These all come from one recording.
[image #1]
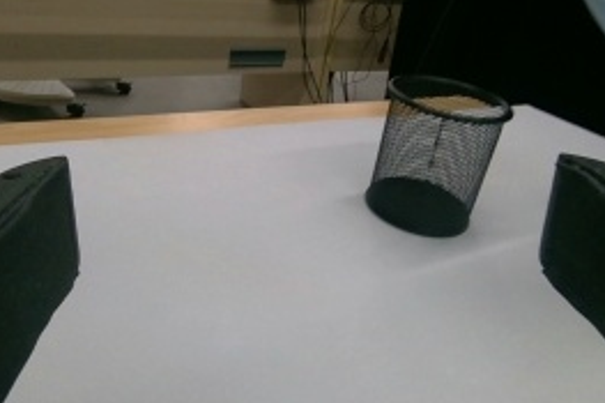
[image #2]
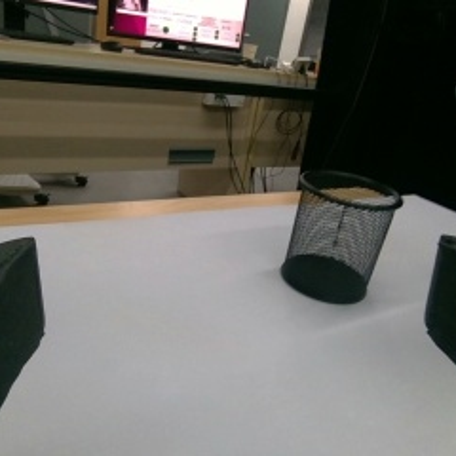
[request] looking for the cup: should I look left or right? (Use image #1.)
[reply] Right.
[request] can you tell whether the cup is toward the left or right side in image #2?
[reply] Right.
